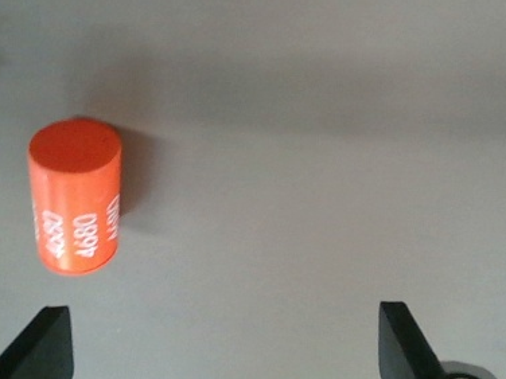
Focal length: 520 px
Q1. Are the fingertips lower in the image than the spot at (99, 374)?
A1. no

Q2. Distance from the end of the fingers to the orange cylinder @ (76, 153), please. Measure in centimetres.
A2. 13.6 centimetres

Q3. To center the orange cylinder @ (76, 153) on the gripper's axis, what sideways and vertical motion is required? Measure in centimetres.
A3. 8.3 centimetres left / 3.6 centimetres up

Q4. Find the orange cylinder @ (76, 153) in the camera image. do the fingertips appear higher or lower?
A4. lower

